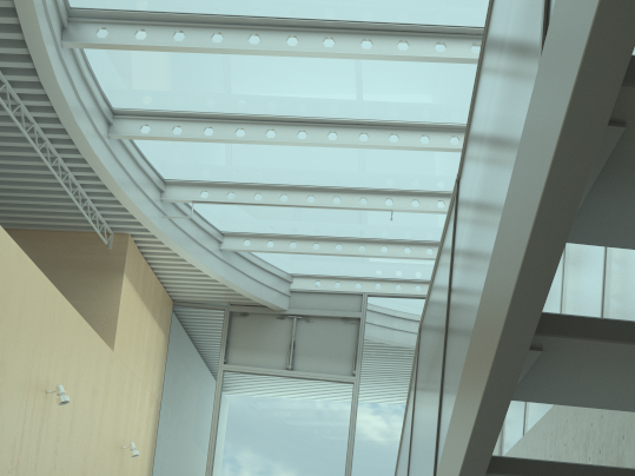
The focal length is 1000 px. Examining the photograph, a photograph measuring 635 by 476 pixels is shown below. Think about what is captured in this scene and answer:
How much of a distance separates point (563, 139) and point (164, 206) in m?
11.0

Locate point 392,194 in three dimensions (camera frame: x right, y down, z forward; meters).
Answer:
(0.88, -0.47, 11.90)

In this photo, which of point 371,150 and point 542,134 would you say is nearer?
point 542,134

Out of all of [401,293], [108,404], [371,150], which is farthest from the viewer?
[401,293]

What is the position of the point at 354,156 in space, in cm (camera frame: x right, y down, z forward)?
(40, -83, 1103)

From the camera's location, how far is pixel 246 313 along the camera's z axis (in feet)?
49.4

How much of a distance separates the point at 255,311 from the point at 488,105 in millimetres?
12799

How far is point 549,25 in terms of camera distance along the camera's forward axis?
1360 millimetres

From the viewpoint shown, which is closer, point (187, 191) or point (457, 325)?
point (457, 325)

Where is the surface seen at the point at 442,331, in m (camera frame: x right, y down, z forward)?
(0.37, 0.28, 3.01)

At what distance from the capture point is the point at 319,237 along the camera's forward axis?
13.5m

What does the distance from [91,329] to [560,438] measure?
5082mm

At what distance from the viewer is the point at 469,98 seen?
9700 mm

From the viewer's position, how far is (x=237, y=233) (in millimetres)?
13523

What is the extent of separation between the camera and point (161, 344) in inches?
567

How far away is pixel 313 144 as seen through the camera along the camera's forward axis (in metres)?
10.3

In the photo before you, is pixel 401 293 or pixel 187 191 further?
pixel 401 293

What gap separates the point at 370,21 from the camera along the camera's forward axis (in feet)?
28.2

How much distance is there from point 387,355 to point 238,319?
88.6 inches

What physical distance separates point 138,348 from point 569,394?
11451 mm

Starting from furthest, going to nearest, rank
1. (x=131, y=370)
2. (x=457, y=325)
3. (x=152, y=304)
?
(x=152, y=304) → (x=131, y=370) → (x=457, y=325)

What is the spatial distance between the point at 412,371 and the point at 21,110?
5621 millimetres

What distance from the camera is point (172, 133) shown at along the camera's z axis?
10.3 meters
